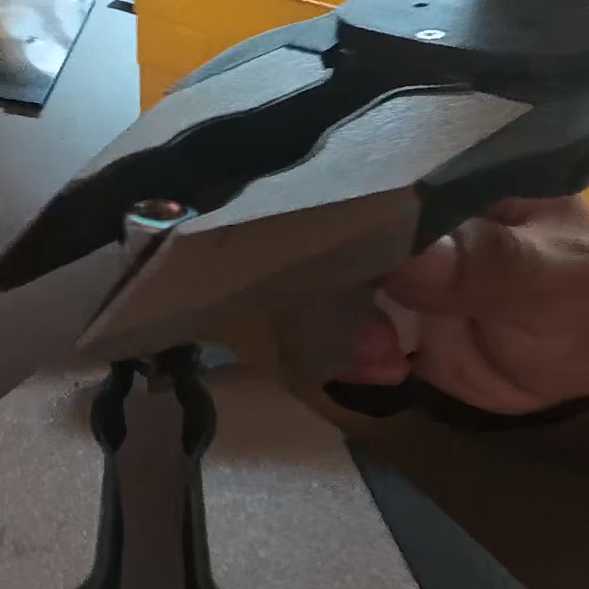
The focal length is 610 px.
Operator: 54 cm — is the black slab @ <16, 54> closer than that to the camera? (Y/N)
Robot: Y
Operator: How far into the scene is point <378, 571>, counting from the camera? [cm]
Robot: Its depth is about 7.4 cm.
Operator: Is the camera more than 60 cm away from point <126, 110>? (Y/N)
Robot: N
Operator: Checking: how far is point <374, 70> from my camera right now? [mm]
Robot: Depth: 172 mm.
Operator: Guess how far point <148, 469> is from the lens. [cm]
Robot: The depth is 21.8 cm.
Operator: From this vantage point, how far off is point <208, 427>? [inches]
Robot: Maybe 3.9 in.
